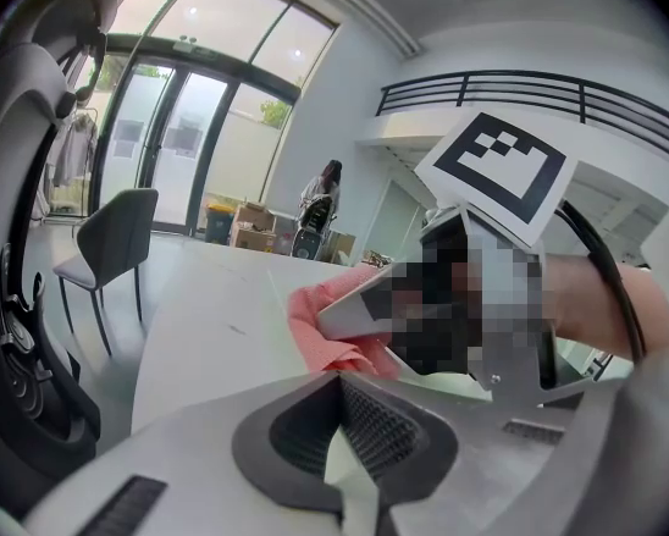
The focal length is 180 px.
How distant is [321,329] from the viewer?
0.443 ft

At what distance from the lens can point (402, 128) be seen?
2276 mm

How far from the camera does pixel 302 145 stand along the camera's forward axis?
2630 mm

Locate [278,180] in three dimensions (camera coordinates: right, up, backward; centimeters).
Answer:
(-85.4, 136.8, -268.4)

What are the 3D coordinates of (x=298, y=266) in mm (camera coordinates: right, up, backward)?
(-99, 4, -501)

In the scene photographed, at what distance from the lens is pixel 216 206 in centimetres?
229.9

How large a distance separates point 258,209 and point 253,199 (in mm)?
600

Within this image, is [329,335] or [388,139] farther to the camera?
[388,139]

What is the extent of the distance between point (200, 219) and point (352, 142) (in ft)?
9.33

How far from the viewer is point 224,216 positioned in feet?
7.61

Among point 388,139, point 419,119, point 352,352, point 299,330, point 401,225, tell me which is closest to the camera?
point 352,352

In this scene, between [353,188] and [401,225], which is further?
[401,225]

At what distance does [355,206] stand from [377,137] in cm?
139.1

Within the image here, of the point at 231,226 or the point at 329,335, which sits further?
the point at 231,226

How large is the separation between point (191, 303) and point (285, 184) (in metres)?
2.96

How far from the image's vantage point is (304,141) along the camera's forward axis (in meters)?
2.62

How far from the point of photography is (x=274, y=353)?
0.602 ft

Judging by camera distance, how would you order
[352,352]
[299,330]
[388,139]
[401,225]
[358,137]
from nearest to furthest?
1. [352,352]
2. [299,330]
3. [388,139]
4. [358,137]
5. [401,225]

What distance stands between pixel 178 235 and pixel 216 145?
56.07 inches

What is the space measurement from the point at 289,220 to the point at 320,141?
4.887 feet

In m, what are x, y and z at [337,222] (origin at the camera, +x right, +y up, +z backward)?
(0.059, 0.893, -3.605)

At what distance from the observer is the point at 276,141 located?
2.60m

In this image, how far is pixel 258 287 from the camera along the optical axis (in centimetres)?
30.8
